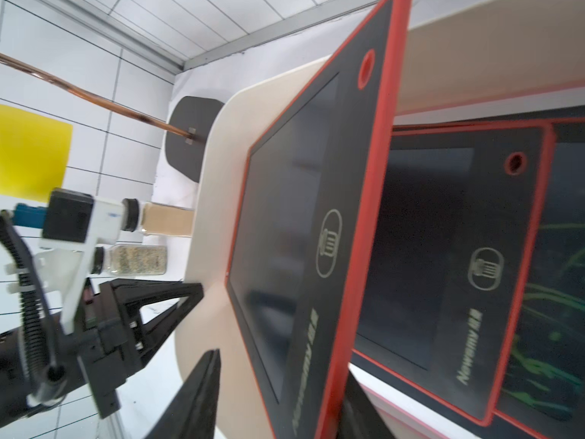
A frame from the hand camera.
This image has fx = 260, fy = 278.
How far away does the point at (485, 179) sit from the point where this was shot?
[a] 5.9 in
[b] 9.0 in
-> a
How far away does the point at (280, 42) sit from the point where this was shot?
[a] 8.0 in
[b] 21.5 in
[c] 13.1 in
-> c
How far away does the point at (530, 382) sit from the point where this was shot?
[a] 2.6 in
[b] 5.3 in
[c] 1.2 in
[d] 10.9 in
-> b
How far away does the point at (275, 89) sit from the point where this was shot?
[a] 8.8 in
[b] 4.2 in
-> a
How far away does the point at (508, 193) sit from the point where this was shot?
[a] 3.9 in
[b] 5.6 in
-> b
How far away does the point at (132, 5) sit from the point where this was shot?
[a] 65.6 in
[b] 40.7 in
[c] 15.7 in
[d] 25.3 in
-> c
